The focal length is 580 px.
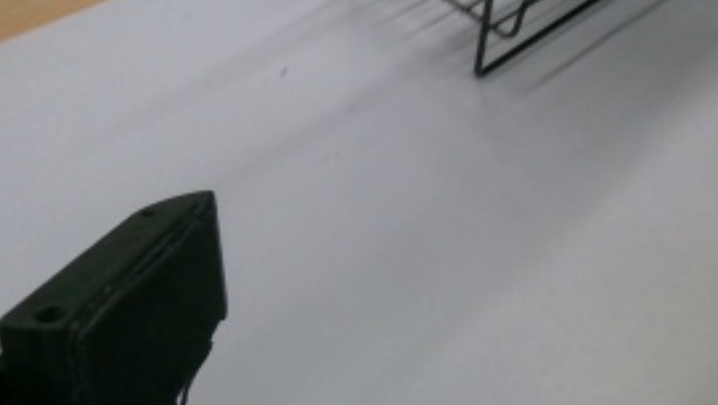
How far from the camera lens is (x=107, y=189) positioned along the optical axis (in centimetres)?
26.4

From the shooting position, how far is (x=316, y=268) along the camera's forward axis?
9.34 inches

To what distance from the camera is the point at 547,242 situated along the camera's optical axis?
241mm

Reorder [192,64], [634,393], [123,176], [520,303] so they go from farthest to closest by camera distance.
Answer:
[192,64] > [123,176] > [520,303] > [634,393]

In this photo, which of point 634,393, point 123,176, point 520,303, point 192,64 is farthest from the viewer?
point 192,64

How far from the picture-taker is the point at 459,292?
0.229 meters

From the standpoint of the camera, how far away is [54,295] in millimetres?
69

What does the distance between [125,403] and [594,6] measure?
34.7 cm

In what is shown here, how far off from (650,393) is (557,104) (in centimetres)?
14.8

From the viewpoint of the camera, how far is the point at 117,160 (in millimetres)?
274

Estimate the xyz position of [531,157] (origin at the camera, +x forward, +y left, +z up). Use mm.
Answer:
(268, -83, 21)

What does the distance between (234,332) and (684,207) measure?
202 millimetres

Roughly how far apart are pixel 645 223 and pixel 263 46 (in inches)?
8.46

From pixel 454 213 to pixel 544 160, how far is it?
0.055 meters

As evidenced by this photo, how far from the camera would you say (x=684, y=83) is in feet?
0.971

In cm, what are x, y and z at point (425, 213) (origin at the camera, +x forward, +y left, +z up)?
(25.1, -3.0, -0.5)

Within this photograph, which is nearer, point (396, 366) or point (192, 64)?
point (396, 366)

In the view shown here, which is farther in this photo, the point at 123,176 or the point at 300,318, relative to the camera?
the point at 123,176

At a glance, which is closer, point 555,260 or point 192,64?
point 555,260

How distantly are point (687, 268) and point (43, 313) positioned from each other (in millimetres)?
239

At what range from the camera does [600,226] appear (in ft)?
0.802

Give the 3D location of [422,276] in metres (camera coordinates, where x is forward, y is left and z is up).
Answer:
(0.233, -0.026, -0.030)

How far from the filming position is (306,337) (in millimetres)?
221
